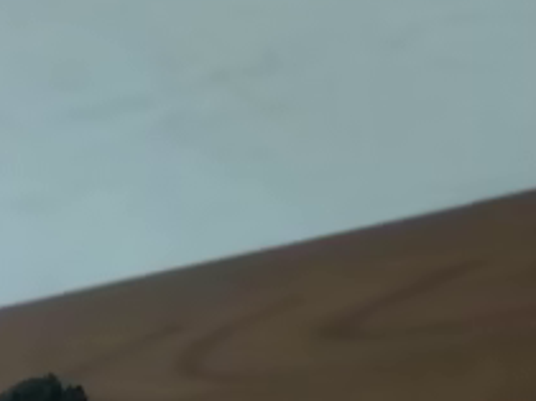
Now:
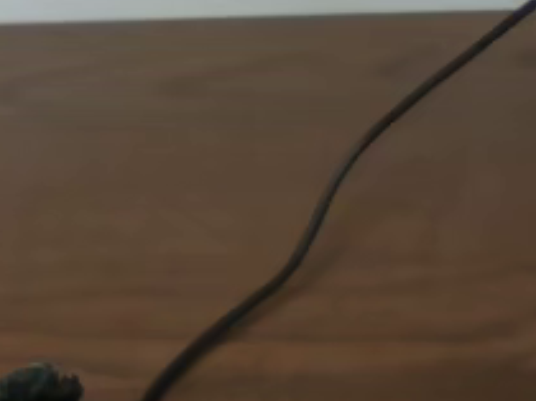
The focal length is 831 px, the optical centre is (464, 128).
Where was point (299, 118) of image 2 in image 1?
[471, 354]
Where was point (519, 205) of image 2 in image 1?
out of view
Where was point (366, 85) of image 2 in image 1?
[531, 297]
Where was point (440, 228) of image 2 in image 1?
out of view
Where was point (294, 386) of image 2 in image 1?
out of view
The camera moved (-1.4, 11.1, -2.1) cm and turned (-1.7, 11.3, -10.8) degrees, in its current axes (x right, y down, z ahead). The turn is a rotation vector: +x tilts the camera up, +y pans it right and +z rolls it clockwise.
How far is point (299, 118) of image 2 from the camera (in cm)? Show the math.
Same point in image 1: (471, 354)
Lens distortion: small
Without the rotation = (471, 354) rotated by (1.7, -11.3, 10.8) degrees = (265, 314)
Parallax in y = 314 - 118 = 196 px
Pixels from centre = 314 - 128 = 186 px
Depth = (focal length × move down - pixels from centre × move ahead) / parallax = (831 × 11.1 - 186 × (-2.1)) / 196 = (9224.1 - (-390.6)) / 196 = 9614.7 / 196 = 49.1 cm
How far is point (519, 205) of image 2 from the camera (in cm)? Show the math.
Same point in image 1: out of view, so can't triangulate
Depth by eye ≈ 41.8 cm
